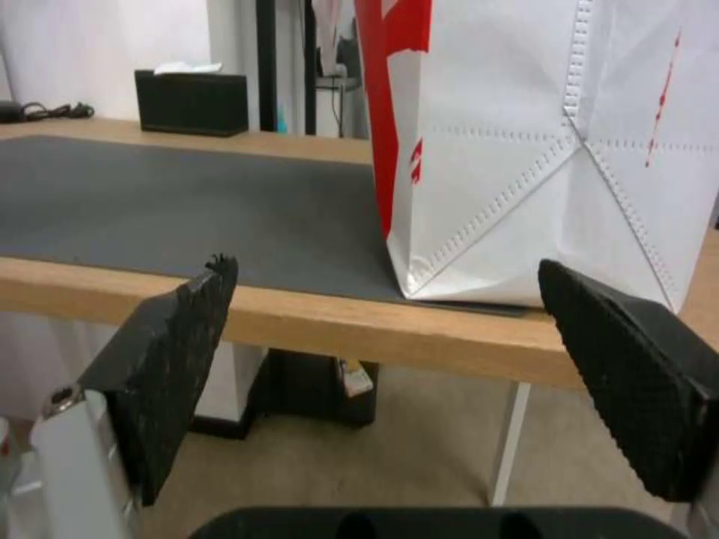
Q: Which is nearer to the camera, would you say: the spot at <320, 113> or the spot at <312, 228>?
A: Pretty sure it's the spot at <312, 228>.
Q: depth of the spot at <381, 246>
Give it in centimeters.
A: Maybe 37.9 centimeters.
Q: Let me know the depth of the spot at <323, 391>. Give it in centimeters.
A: 131.7 centimeters, roughly.
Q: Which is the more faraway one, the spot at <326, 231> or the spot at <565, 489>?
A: It would be the spot at <565, 489>.
